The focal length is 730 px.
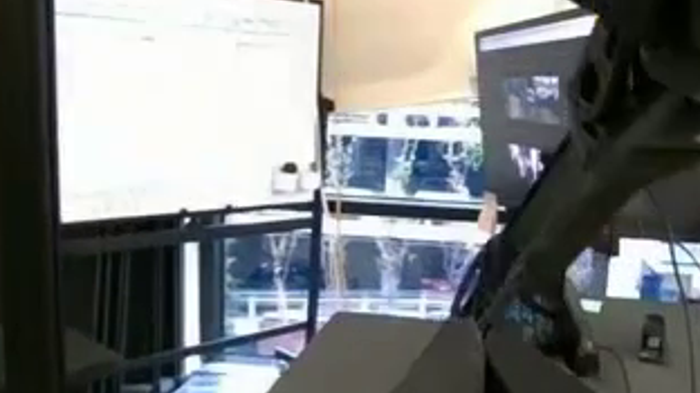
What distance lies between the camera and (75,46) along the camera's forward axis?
2493 mm

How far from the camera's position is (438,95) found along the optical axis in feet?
10.44

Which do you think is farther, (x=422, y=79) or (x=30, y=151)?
(x=422, y=79)

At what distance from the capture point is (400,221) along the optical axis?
3.29 metres

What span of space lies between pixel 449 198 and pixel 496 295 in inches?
110.37

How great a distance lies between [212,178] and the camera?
2889mm

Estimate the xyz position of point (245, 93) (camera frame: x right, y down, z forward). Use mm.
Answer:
(-400, -403, 2915)

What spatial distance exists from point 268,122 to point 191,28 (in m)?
0.47

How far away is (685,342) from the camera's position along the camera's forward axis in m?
1.10

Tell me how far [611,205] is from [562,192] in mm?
29

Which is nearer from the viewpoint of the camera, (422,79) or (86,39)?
(86,39)

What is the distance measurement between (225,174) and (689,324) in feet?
6.74

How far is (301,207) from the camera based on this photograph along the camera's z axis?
3149mm

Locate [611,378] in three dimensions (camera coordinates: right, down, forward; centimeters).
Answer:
(35.8, 24.8, 95.3)

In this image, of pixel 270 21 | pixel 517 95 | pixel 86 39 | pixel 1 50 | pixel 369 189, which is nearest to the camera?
pixel 1 50

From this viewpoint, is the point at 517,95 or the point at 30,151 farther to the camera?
the point at 517,95

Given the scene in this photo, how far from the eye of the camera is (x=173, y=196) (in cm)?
280.4

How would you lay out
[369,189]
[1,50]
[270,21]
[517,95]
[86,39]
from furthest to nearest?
[369,189] → [270,21] → [86,39] → [517,95] → [1,50]

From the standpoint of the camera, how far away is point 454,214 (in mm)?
3239

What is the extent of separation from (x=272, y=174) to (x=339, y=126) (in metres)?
0.42

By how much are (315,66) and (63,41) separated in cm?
100.4

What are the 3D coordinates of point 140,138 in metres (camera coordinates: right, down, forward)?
(-0.745, -0.207, 2.686)

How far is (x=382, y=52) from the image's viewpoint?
10.449 ft
